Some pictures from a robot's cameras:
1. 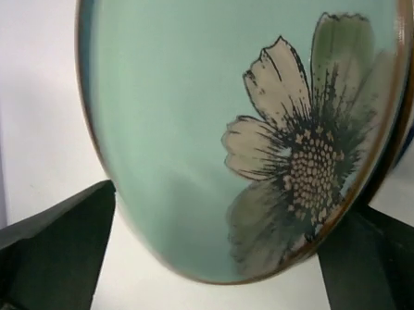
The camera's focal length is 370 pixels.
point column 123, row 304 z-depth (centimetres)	35.2
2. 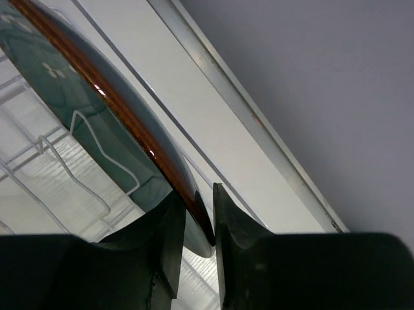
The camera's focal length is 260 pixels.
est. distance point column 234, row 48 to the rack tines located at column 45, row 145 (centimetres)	26.0
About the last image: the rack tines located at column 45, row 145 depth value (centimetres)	27.1
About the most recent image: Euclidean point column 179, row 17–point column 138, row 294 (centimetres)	36.8
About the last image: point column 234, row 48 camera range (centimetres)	34.5
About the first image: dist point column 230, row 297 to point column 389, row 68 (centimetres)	18.6
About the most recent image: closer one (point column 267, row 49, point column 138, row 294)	point column 138, row 294
